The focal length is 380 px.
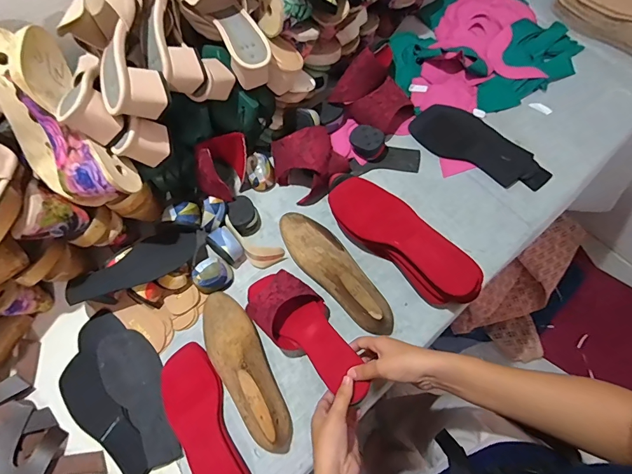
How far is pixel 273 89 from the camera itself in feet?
2.059

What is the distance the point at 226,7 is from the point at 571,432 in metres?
0.710

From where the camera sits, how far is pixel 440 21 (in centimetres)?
80.9

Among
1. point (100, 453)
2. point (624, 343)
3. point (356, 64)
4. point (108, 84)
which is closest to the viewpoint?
point (108, 84)

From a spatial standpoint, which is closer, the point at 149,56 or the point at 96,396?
the point at 149,56

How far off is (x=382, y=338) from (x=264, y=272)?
0.235 meters

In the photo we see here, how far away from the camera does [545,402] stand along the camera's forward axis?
0.391 m

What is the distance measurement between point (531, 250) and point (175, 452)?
3.597 ft

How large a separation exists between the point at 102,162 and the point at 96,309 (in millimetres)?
276

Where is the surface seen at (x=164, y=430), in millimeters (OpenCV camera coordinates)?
(-219, 281, 553)

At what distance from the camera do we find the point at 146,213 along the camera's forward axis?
623 millimetres

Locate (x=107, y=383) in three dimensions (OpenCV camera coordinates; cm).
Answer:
(-31.5, 22.1, 57.5)

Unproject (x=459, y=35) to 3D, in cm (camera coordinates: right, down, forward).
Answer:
(29.4, -41.4, 78.1)

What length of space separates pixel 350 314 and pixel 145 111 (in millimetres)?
404

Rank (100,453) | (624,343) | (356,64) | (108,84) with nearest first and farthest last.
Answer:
(108,84), (100,453), (356,64), (624,343)

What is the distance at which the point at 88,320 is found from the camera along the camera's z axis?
2.047 feet

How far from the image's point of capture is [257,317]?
0.561 meters

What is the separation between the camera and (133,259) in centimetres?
62.2

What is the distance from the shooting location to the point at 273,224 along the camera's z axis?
677 millimetres

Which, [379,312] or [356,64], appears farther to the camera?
[356,64]

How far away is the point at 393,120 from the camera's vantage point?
72.6cm

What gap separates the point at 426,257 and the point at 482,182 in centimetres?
21.3
